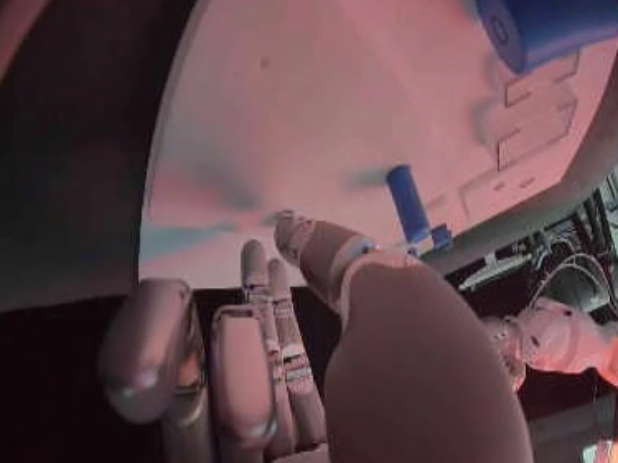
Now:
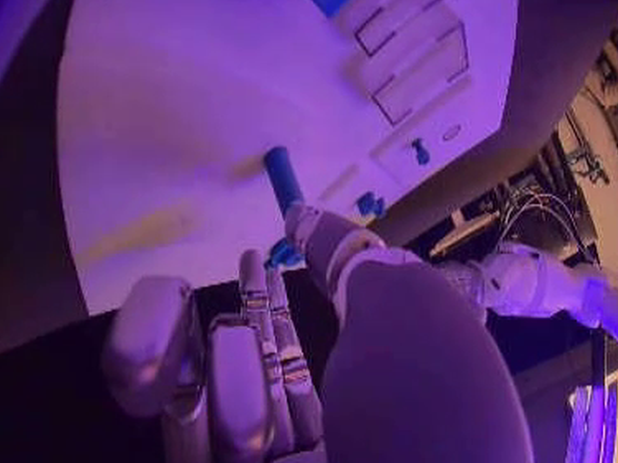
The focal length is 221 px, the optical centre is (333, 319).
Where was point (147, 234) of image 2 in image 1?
[236, 216]
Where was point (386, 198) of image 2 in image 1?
[453, 231]
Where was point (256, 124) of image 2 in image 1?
[393, 133]
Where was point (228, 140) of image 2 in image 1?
[362, 140]
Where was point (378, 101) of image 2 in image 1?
[499, 147]
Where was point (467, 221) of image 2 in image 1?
[498, 260]
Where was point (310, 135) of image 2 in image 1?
[427, 160]
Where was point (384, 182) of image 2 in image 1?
[459, 216]
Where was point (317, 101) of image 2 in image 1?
[447, 130]
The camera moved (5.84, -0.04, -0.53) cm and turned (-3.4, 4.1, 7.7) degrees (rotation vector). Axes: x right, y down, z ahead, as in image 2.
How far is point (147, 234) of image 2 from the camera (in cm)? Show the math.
Match in image 1: (236, 216)
Lens distortion: too large to triangulate
Estimated depth ~ 12.2 cm
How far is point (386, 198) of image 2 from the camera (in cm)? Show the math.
Match in image 1: (453, 231)
Lens distortion: too large to triangulate
Estimated depth ~ 28.7 cm
